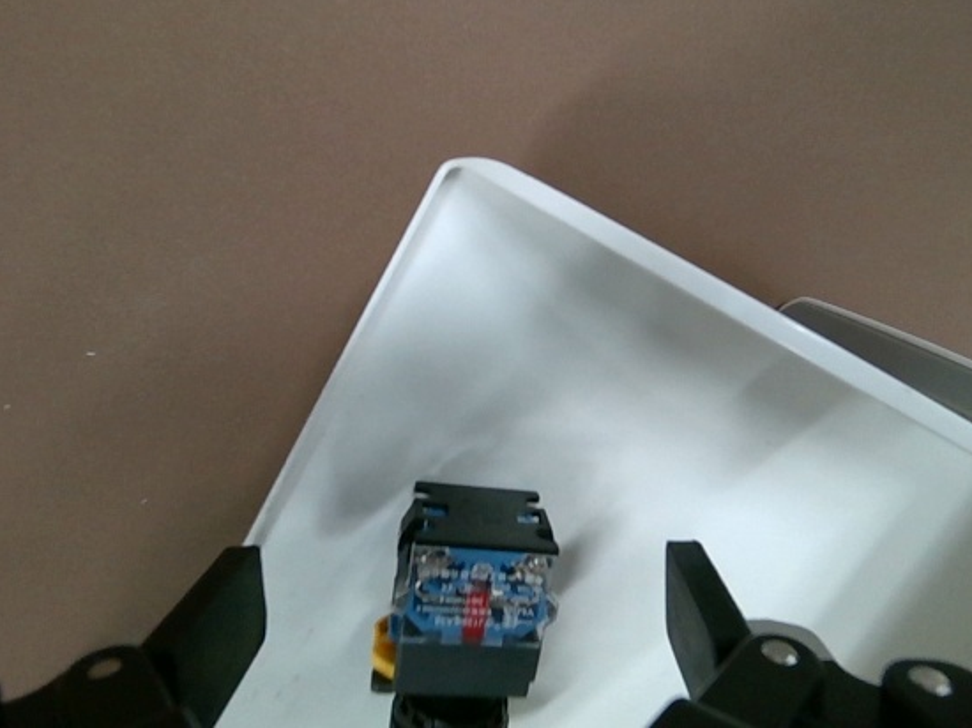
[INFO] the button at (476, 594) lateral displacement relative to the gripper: 3 millimeters right.
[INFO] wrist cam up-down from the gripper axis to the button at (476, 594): 3 millimeters down.
